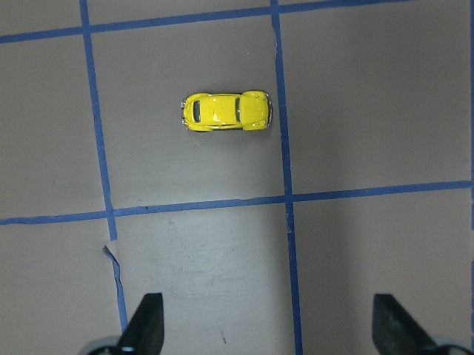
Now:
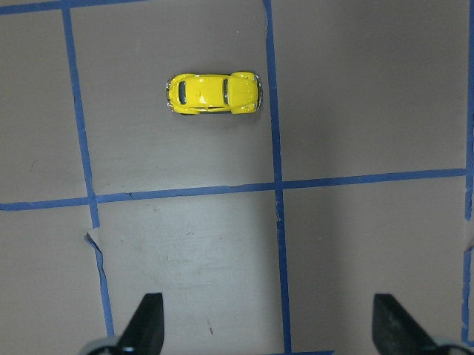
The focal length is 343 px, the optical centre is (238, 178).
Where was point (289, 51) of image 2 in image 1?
[298, 70]
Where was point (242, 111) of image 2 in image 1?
[253, 128]
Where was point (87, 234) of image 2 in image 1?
[104, 246]
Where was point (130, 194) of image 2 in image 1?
[146, 208]
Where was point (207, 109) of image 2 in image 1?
[220, 126]
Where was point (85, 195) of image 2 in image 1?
[103, 209]
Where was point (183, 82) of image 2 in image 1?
[197, 101]
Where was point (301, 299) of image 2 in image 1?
[312, 310]
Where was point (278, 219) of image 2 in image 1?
[289, 231]
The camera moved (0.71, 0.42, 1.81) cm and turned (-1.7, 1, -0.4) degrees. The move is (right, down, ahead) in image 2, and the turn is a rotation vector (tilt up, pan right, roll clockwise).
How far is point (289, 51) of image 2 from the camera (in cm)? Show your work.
Same point in image 1: (298, 70)
Lens distortion: small
Corrected for the turn = (298, 70) rotated by (1.7, -1, 0.4) degrees = (293, 59)
Disparity in y = 59 − 51 = 8 px, too small to triangulate
Estimated depth ≈ 41.8 cm
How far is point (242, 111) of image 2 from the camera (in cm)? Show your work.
Same point in image 1: (253, 128)
Lens distortion: small
Corrected for the turn = (253, 128) rotated by (1.7, -1, 0.4) degrees = (247, 118)
Disparity in y = 118 − 111 = 7 px, too small to triangulate
Estimated depth ≈ 40.8 cm
